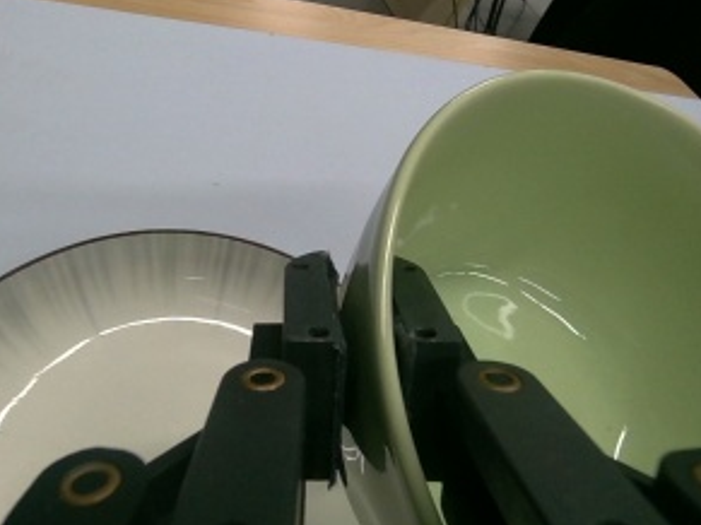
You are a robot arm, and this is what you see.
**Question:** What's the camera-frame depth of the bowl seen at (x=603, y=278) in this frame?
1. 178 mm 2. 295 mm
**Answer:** 1.

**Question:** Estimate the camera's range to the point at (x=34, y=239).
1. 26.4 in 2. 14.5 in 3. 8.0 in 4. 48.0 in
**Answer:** 3.

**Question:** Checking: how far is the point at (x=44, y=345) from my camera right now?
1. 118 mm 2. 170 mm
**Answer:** 2.

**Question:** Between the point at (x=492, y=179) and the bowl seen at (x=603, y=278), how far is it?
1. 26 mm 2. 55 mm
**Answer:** 2.

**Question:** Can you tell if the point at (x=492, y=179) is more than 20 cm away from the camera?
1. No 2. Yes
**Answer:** 1.

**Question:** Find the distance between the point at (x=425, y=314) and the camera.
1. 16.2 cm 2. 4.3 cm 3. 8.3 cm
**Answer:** 3.

